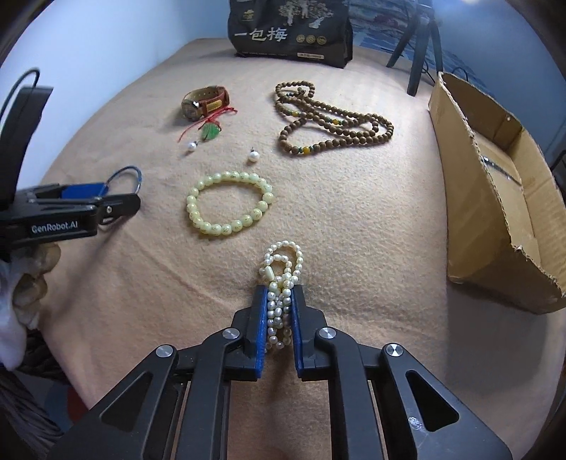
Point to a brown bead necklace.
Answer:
[332,120]

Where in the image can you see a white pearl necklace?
(283, 262)

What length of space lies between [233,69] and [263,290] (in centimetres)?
36.3

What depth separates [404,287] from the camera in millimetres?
118

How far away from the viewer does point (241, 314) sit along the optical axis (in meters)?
0.095

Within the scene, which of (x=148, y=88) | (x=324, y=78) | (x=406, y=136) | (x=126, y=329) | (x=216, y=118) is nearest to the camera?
(x=126, y=329)

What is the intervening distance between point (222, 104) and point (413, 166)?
0.215 metres

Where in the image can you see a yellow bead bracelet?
(228, 203)

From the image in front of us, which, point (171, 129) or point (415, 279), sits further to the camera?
point (171, 129)

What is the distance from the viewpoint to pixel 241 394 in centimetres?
9.8

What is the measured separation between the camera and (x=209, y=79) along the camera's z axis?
275 mm

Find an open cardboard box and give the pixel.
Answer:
(495, 197)

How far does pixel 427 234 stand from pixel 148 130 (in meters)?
0.318

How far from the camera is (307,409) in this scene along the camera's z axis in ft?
0.302

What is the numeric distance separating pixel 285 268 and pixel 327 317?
0.125ft

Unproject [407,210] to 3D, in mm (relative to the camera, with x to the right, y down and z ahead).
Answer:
(96, -19, 142)

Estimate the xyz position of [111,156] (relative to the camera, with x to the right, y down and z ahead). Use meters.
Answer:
(-0.217, -0.102, 0.208)

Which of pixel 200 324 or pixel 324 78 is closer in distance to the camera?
pixel 200 324

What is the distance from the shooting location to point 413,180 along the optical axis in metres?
0.154

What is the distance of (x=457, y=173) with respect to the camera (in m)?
0.119

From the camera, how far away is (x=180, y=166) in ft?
0.589
